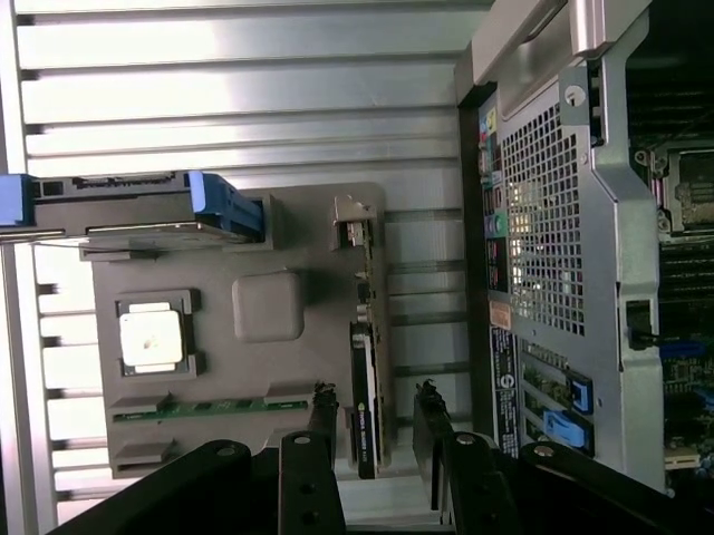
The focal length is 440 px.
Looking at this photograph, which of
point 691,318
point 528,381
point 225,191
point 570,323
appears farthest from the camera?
point 691,318

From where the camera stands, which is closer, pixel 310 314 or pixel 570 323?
pixel 570 323

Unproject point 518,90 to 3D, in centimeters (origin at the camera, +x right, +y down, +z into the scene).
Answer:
(9.4, -10.6, 25.4)

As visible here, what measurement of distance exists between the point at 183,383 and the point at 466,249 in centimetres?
23.3

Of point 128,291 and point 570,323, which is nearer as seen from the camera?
point 570,323

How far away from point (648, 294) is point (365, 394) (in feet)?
0.503

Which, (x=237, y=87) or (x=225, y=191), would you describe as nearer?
(x=225, y=191)

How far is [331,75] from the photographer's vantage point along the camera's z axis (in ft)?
1.086

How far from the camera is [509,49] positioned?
0.763 ft

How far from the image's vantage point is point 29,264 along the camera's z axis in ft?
1.083

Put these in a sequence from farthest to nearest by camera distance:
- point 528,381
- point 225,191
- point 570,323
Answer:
point 528,381, point 570,323, point 225,191

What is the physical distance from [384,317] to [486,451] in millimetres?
236

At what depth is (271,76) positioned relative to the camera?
0.330m

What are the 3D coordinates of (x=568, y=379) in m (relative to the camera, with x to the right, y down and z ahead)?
(0.103, 0.052, 0.212)

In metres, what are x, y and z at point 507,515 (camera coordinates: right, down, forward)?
(0.026, 0.042, 0.075)

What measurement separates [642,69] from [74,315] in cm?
46.2

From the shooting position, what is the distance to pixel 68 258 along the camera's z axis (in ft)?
1.088

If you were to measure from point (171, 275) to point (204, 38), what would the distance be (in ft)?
0.593

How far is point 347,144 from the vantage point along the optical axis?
1.094 ft

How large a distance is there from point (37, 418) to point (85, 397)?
40mm

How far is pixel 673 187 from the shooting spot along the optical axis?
0.320m

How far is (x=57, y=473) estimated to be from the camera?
33.7 centimetres

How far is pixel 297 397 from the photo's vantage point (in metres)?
0.308
